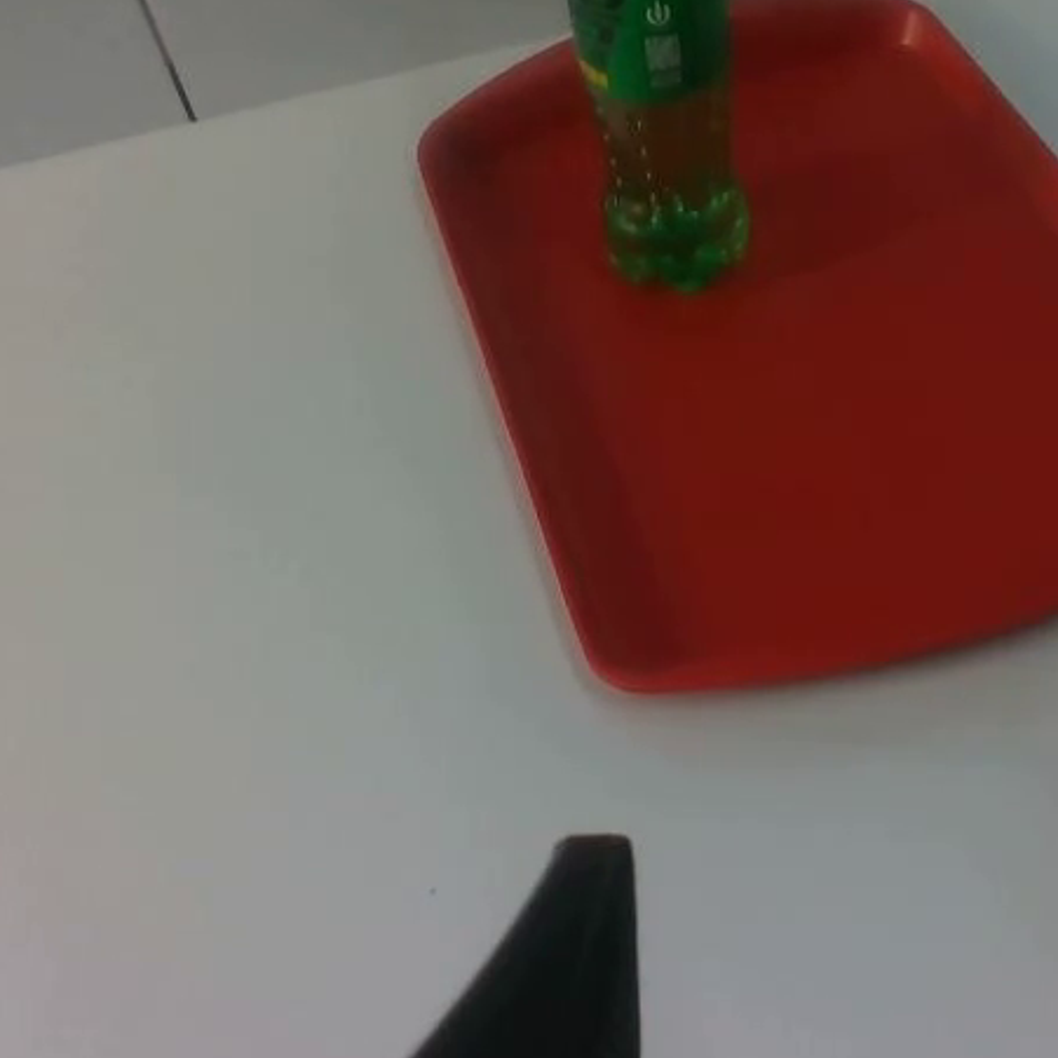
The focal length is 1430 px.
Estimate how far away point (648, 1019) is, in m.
0.407
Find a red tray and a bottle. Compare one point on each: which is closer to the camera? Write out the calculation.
Red tray: pixel (941, 418), depth ≈ 53.8 cm
Bottle: pixel (646, 5), depth ≈ 48.9 cm
Compare the depths: 48.9 < 53.8
Answer: bottle
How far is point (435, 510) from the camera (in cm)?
53.6
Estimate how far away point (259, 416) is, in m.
0.577
